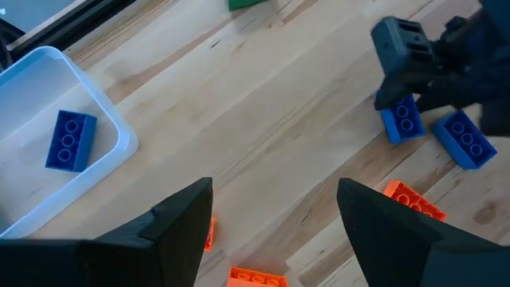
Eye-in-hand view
Question: Sweeping your eyes across this photo in one direction, from which side, right or left, should you start so that the blue block @ [75, 126] is seen before the orange block @ [399, 191]?
[1] right [2] left
Answer: [2] left

Question: Which vertical edge of the frame is not the closest one to the orange block @ [399, 191], right or left?
[1] left [2] right
Answer: [1] left

